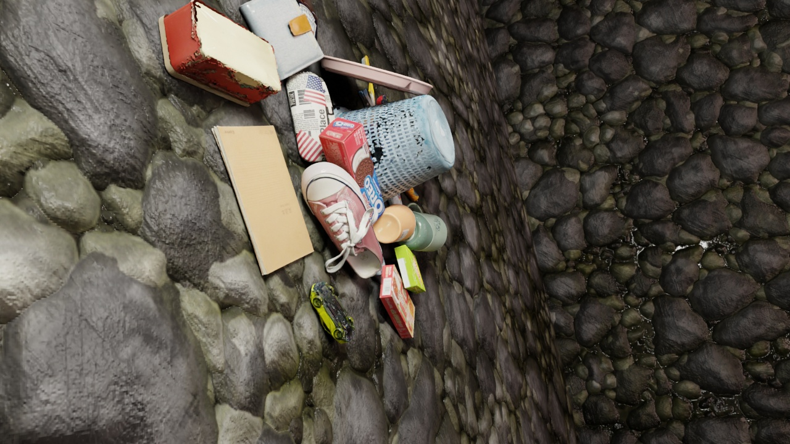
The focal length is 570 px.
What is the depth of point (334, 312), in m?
0.87
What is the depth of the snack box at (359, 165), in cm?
98.4
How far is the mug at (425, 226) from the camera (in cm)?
122.8
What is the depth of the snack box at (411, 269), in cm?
118.0
